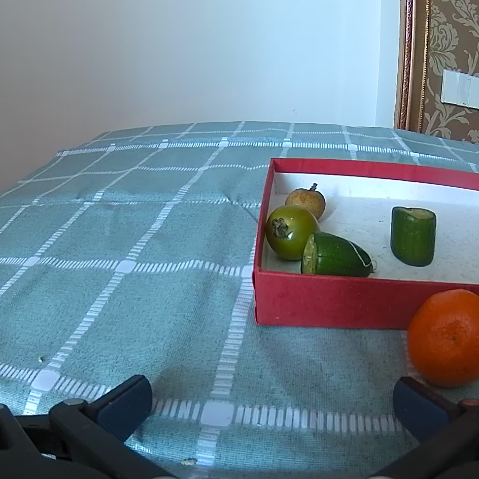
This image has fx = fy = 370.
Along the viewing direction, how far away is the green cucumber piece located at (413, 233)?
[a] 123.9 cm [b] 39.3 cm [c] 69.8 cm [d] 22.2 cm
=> [d]
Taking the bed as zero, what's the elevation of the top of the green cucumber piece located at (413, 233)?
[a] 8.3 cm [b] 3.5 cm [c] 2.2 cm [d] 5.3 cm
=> [b]
